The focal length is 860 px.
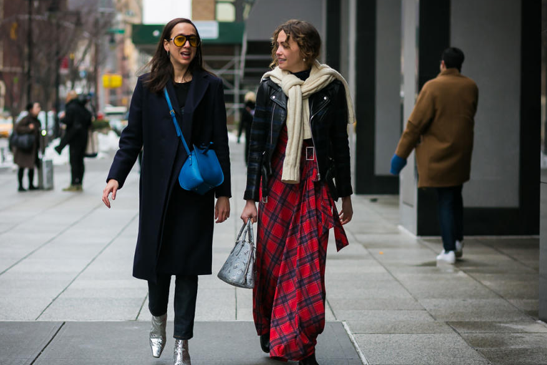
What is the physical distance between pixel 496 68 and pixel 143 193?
631 cm

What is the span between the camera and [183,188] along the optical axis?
4.59m

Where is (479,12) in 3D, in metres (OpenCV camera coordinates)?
(2.38, -1.96, 10.00)

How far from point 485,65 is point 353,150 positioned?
577 cm

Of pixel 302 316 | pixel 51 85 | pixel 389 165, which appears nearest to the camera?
pixel 302 316

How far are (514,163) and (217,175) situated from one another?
6.24 metres

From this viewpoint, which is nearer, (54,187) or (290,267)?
(290,267)

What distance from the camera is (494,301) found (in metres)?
6.62

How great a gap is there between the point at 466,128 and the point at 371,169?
7293 millimetres

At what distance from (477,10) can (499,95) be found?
102 cm

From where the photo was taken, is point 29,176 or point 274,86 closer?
point 274,86

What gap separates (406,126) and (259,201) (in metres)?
3.79

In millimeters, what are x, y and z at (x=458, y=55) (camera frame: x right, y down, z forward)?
(1752, -1202, 8210)

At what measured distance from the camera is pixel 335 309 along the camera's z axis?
20.9 ft

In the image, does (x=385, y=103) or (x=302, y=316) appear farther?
(x=385, y=103)

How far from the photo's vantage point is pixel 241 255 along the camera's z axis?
4630 mm

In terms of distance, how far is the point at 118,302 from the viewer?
654cm

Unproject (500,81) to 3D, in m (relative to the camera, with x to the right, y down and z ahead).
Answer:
(2.60, -1.16, 9.93)

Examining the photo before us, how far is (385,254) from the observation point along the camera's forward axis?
896cm

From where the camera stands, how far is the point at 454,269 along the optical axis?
7.96m

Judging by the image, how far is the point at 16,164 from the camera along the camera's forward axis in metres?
16.0

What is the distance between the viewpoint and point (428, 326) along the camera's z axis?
582 centimetres

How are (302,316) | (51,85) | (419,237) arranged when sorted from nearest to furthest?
(302,316) → (419,237) → (51,85)
